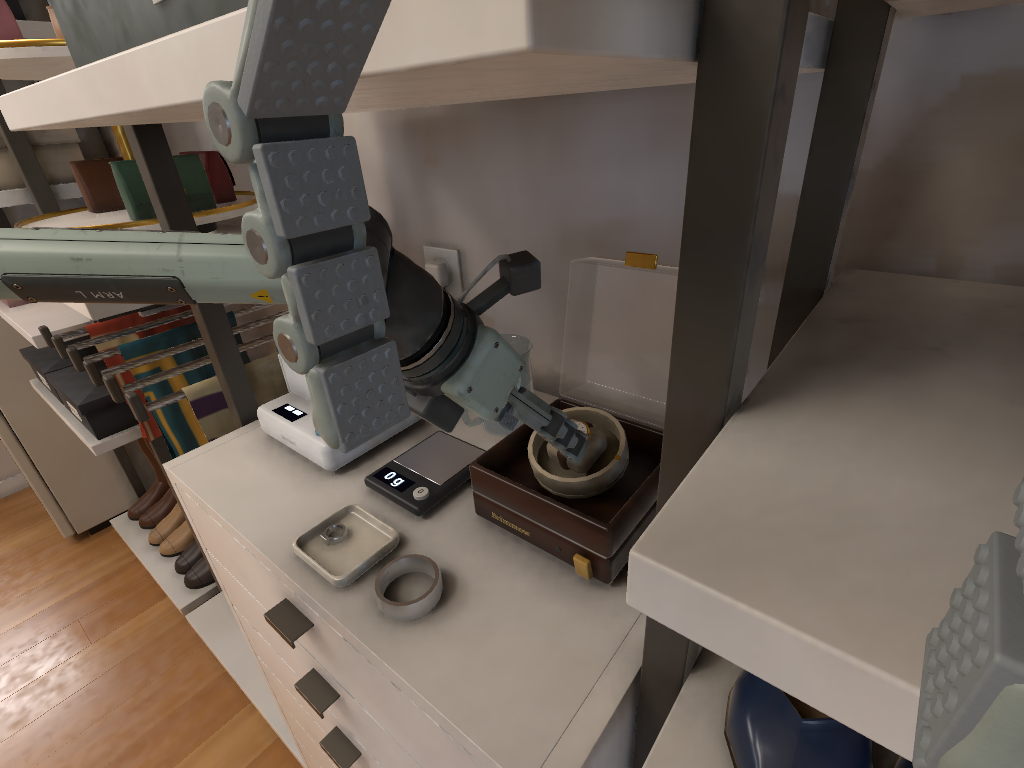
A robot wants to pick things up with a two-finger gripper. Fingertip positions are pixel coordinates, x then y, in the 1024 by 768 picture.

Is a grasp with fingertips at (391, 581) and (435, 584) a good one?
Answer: No

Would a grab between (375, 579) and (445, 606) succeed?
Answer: Yes

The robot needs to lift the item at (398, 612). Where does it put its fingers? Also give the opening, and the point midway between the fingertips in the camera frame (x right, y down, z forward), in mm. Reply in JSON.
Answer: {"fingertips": [[364, 606], [451, 578]], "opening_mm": 82, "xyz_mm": [-97, 195, 480]}

